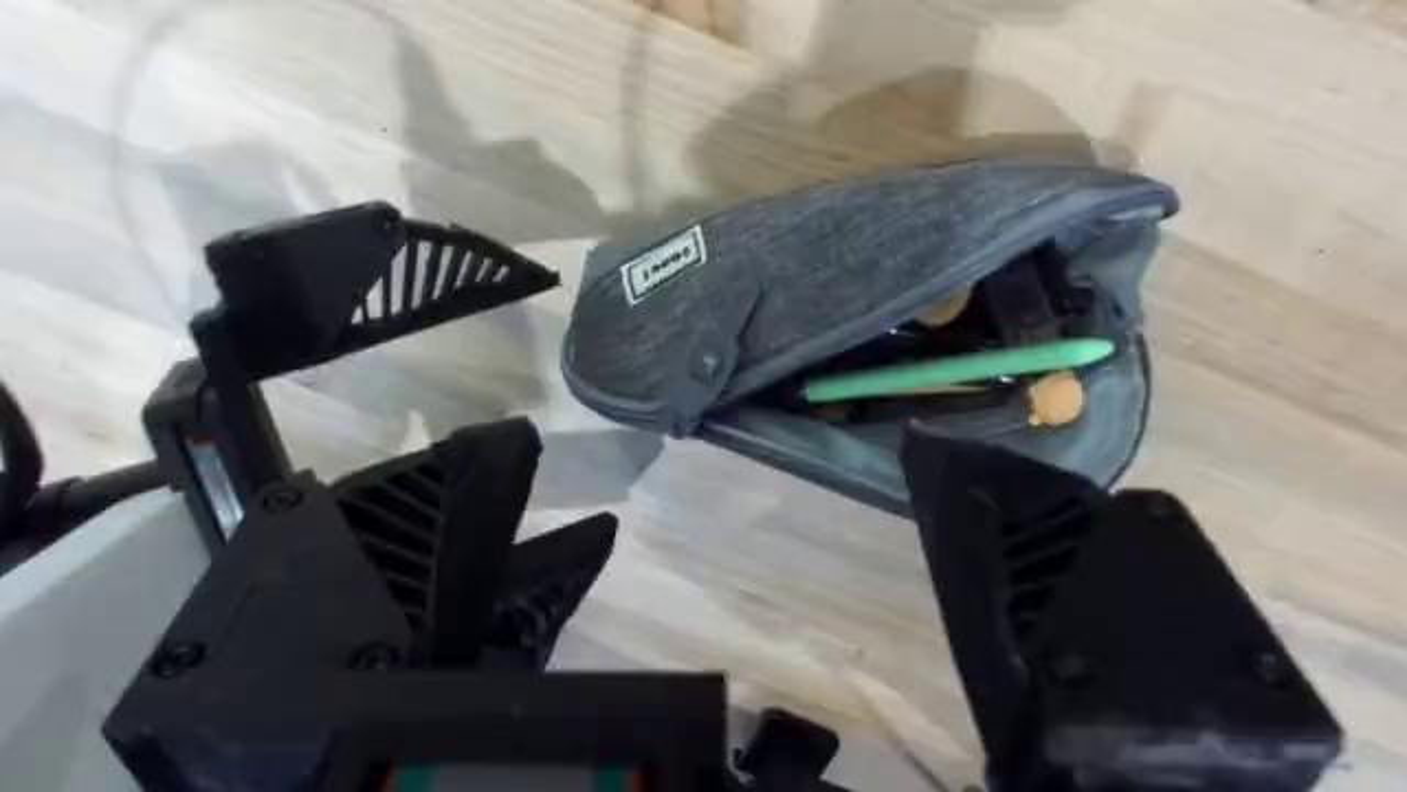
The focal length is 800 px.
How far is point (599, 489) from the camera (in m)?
0.412
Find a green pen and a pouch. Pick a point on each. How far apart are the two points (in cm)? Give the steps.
Green pen: pixel (1038, 359), depth ≈ 29.5 cm
Pouch: pixel (719, 309), depth ≈ 28.3 cm
Difference across the image ≈ 11.8 cm
Depth difference = 29.5 - 28.3 = 1.2 cm
Distance = sqrt(difference across the image^2 + depth difference^2) = sqrt(11.8^2 + 1.2^2) = 11.9 cm
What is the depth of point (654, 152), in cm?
33.7
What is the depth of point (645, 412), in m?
0.286
